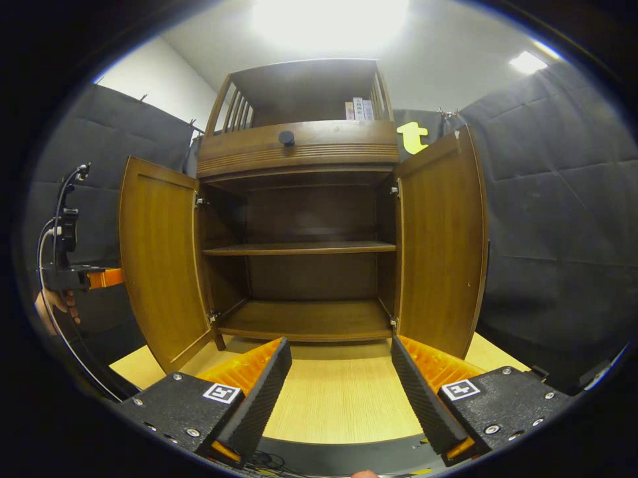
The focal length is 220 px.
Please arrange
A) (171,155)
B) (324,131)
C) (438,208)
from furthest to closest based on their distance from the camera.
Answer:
(171,155) > (324,131) > (438,208)

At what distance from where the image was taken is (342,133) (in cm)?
8.4

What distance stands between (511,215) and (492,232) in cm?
2.5

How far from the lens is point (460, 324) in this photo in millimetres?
45

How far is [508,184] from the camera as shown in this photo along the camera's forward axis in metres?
0.113

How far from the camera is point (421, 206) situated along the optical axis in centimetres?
6.8

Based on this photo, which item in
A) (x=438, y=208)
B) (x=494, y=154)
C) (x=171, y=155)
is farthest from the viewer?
(x=171, y=155)

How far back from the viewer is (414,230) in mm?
74

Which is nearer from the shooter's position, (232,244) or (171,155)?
(232,244)

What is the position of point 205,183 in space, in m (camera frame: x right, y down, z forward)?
(-0.056, -0.031, 0.091)

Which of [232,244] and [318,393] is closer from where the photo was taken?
[318,393]

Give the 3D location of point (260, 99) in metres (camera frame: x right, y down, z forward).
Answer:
(-0.048, -0.121, 0.127)

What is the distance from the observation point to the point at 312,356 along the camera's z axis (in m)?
0.102

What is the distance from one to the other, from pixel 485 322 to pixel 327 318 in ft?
0.466

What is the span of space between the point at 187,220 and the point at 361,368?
0.116 meters

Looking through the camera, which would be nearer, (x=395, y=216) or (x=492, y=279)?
(x=395, y=216)

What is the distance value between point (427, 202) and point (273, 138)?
7.0 cm

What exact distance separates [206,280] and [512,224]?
208 mm

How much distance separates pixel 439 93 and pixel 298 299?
34.5 cm

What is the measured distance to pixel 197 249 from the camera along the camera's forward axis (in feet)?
0.304

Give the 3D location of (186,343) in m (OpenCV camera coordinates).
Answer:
(-0.061, 0.051, 0.071)

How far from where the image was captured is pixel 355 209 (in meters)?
0.146

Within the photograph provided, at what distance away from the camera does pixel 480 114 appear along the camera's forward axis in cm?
12.9
